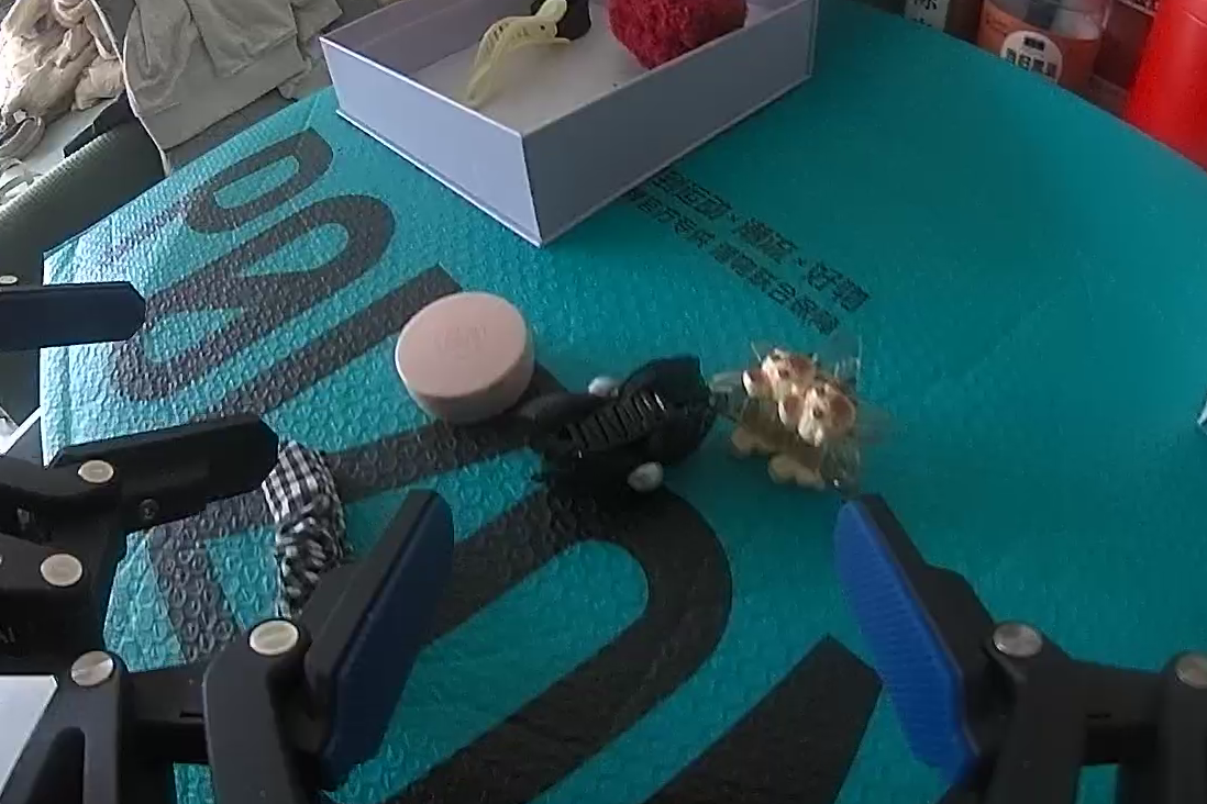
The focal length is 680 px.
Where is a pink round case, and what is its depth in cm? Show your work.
Location: (464, 356)
Edge pixels: (401, 380), (531, 337)
Apparent size = √((531 - 401)² + (380 - 337)²) = 137 px
Actual size ≈ 5.1 cm
Depth = focal length × actual size / apparent size = 680 × 5.1 / 137 = 25.3 cm
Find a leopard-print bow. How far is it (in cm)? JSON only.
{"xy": [797, 414], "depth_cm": 19.9}
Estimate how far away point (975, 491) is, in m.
0.216
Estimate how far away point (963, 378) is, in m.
0.250
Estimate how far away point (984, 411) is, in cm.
23.9
